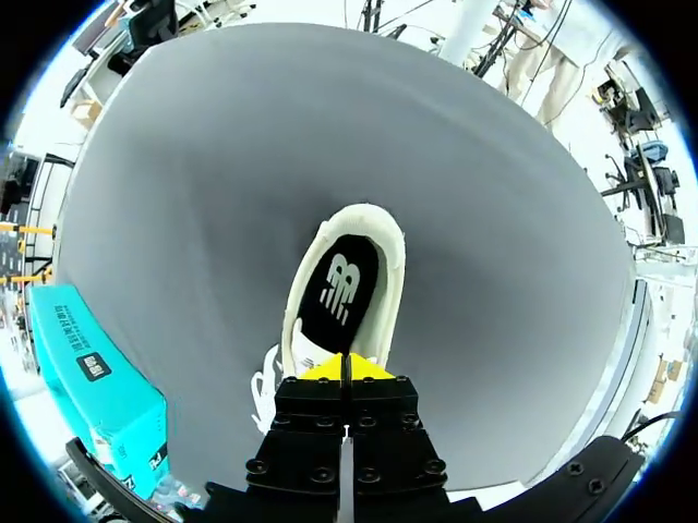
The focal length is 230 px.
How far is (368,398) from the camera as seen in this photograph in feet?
0.235

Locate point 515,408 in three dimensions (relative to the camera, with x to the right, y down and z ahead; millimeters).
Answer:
(268, 225, 242)

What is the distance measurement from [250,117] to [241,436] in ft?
1.428

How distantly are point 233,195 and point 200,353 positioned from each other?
0.660ft

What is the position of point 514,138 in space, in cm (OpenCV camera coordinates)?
(25.0, -19.3, 23.7)

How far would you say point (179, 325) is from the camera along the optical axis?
0.772 ft

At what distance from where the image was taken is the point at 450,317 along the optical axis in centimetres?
23.9

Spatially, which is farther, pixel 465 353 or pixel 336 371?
pixel 465 353

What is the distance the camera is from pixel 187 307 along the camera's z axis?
9.26 inches

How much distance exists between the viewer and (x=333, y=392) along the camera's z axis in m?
0.074

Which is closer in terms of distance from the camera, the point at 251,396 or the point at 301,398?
the point at 301,398

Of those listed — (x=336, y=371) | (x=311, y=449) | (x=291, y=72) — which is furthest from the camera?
(x=291, y=72)

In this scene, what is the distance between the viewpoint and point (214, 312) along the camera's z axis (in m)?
0.236

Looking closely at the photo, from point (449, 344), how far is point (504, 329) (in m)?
0.085

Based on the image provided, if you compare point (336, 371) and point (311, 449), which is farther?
point (336, 371)

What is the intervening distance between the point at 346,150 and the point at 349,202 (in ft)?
0.203

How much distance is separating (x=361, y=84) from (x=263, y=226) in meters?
0.225

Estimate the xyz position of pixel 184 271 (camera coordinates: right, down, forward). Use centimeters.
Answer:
(-20.1, 0.6, 23.5)

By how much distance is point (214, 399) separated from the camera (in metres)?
0.236

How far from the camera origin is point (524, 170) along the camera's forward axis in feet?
0.781

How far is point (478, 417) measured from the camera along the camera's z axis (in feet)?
0.789

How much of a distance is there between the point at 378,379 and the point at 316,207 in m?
0.191

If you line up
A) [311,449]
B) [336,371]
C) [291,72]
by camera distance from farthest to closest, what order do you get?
[291,72]
[336,371]
[311,449]
